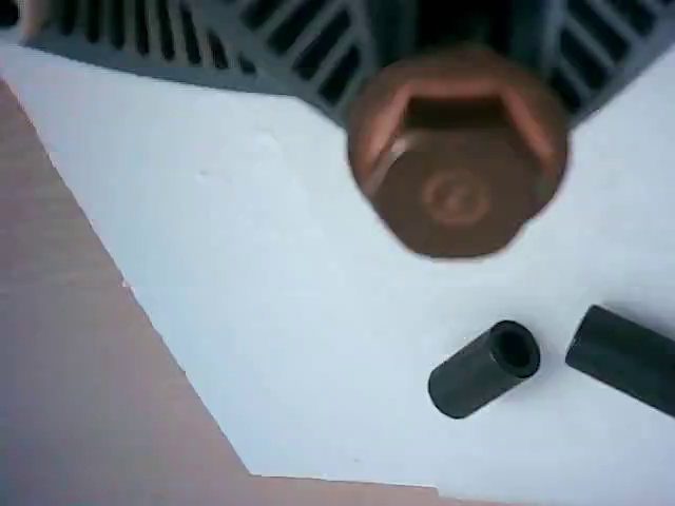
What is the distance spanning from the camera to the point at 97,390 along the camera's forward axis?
0.591 ft

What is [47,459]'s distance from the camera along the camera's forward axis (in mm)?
163

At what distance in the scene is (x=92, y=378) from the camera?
0.594 ft

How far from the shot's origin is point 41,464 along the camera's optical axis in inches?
6.36

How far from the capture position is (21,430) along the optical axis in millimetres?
163

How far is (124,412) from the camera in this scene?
0.182 metres

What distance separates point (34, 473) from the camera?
6.26 inches

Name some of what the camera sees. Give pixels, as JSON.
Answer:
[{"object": "copper hex-flange bolt", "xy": [456, 169]}]

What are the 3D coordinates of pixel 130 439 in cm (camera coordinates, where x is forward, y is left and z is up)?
(17.9, 7.3, -7.1)

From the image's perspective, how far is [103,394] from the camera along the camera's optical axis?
0.593 feet

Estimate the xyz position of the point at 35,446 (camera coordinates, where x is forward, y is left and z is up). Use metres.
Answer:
(0.163, 0.099, -0.068)
